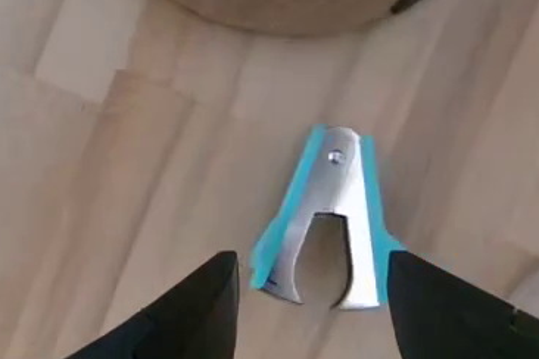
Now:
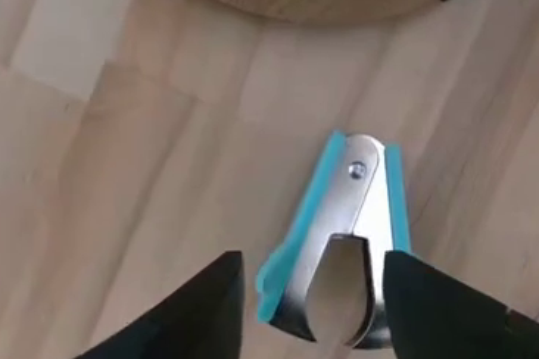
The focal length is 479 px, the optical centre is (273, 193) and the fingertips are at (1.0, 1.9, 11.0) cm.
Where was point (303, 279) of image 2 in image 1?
[291, 250]
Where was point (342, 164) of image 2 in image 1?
[323, 152]
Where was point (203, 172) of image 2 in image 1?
[203, 165]
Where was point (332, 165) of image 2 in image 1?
[314, 154]
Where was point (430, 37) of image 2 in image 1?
[399, 40]
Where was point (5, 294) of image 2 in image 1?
[29, 281]
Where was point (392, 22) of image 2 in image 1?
[362, 29]
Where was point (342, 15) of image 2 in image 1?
[311, 28]
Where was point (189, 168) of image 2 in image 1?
[190, 161]
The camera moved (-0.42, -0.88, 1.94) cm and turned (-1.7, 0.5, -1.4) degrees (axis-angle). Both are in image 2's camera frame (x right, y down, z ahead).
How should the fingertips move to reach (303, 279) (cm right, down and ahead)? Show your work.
Same point in image 1: (291, 250)
Lens distortion: small
Corrected for the turn = (291, 250) rotated by (1.7, -0.5, 1.4) degrees = (286, 236)
Disparity in y = 236 - 279 = -43 px
Pixels from centre = 236 - 193 = 43 px
Depth = (focal length * move down - pixels from centre * move ahead) / disparity = (479 * (-0.88) - 43 * 1.94) / (-43) = (-421.52 - 83.42) / (-43) = -504.94 / (-43) = 11.7 cm
Right of the camera = (x - centre x) * depth / focal length = (303 - 273) * 11.7 / 479 = 0.7 cm
Down from the camera = (y - centre y) * depth / focal length = (279 - 193) * 11.7 / 479 = 2.1 cm
From the fingertips = (right, down, depth) - fingertips = (0.7, 2.1, 11.7) - (1.0, 1.9, 11.0) = (-0.3, 0.2, 0.7) cm
Between the fingers? maybe
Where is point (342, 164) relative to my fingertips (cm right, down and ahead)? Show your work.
Same point in image 1: (323, 152)
Lens distortion: small
Corrected for the turn = (323, 152) rotated by (1.7, -0.5, 1.4) degrees = (320, 139)
Disparity in y = 139 - 164 = -25 px
Pixels from centre = 139 - 193 = -54 px
Depth = (focal length * move down - pixels from centre * move ahead) / disparity = (479 * (-0.88) - (-54) * 1.94) / (-25) = (-421.52 - (-104.76)) / (-25) = -316.76 / (-25) = 12.7 cm
Right of the camera = (x - centre x) * depth / focal length = (342 - 273) * 12.7 / 479 = 1.8 cm
Down from the camera = (y - centre y) * depth / focal length = (164 - 193) * 12.7 / 479 = -0.8 cm
From the fingertips = (right, down, depth) - fingertips = (1.8, -0.8, 12.7) - (1.0, 1.9, 11.0) = (0.8, -2.7, 1.7) cm
Between the fingers? no
